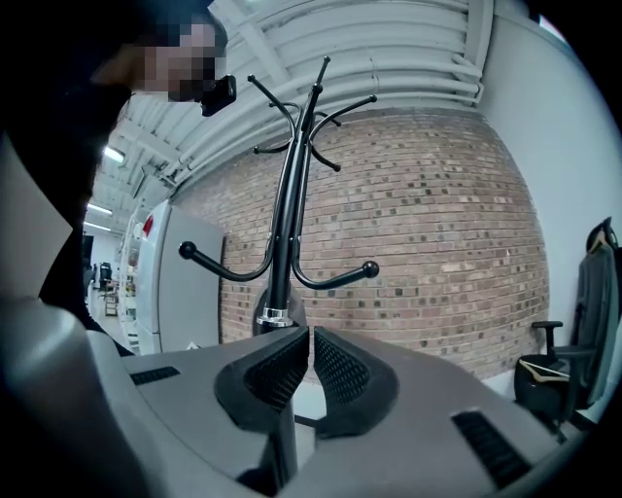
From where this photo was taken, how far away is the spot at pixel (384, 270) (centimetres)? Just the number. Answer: 76.3
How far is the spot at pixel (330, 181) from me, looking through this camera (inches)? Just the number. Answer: 39.1
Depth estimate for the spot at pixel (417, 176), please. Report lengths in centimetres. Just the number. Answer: 79.2
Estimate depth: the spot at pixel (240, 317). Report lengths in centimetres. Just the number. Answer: 101.8
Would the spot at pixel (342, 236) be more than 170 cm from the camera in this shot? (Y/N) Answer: N
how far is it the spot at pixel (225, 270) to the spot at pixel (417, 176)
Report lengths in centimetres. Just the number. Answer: 113.3
